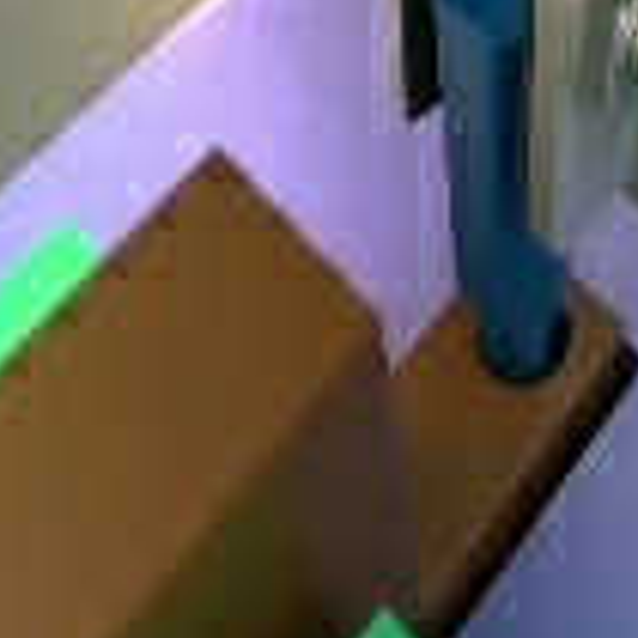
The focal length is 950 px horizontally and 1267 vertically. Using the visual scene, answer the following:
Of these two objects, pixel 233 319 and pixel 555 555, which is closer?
pixel 233 319

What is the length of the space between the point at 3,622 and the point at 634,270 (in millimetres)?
144

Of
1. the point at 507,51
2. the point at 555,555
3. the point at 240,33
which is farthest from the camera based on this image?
the point at 240,33

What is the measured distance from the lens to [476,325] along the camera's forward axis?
0.602ft

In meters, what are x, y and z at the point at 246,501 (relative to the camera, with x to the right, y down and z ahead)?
(-0.007, 0.014, 0.101)

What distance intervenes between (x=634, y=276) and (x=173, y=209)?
0.118 metres

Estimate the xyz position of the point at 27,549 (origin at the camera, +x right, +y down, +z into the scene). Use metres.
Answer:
(-0.029, 0.017, 0.099)

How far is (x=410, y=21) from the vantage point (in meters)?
0.139

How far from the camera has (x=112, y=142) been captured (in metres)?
0.230

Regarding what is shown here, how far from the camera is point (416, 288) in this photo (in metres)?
0.204

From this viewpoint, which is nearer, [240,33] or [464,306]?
[464,306]

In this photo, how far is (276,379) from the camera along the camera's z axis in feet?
0.341

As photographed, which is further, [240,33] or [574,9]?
[240,33]

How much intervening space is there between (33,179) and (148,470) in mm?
140

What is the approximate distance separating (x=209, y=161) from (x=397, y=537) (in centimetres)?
4.8

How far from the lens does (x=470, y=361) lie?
0.606 ft

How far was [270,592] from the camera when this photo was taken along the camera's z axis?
11.3 centimetres

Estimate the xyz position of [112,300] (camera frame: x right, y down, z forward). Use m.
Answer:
(-0.023, -0.002, 0.110)

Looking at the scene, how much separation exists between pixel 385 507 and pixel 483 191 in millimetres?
41

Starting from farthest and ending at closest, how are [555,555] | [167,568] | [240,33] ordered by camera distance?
[240,33] > [555,555] > [167,568]

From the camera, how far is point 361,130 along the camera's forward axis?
22.3 cm

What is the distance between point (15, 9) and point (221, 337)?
0.252 meters

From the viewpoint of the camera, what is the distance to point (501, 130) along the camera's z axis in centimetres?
13.3
